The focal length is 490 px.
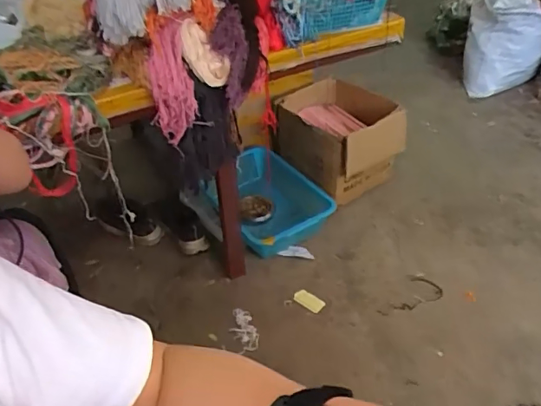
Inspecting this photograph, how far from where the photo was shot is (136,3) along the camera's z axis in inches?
36.76

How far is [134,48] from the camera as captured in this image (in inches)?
38.70

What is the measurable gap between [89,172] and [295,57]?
92.2 cm

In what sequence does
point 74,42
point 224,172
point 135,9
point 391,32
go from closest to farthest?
point 135,9 → point 74,42 → point 391,32 → point 224,172

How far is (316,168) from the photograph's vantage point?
164.9 cm

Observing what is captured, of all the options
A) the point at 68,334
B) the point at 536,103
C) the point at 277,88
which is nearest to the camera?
the point at 68,334

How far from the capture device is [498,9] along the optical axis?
2.027 meters

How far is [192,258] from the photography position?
1.519 meters

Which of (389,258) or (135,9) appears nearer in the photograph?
(135,9)

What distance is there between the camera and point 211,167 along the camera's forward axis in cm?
114.9

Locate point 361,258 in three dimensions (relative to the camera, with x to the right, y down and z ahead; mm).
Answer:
(279, 169, 1520)

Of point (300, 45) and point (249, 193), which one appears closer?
point (300, 45)

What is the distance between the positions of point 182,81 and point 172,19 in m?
0.117

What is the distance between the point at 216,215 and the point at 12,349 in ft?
4.348

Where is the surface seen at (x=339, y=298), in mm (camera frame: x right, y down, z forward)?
(194, 269, 1388)

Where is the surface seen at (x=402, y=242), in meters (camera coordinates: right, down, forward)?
(0.439, 0.131, 1.639)

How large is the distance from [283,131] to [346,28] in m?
0.570

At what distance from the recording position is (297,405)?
27.5cm

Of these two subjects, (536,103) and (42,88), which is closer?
(42,88)

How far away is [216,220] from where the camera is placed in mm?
1560

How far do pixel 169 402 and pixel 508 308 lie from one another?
1334 mm

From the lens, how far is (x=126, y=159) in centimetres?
186.4

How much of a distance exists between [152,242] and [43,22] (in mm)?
690
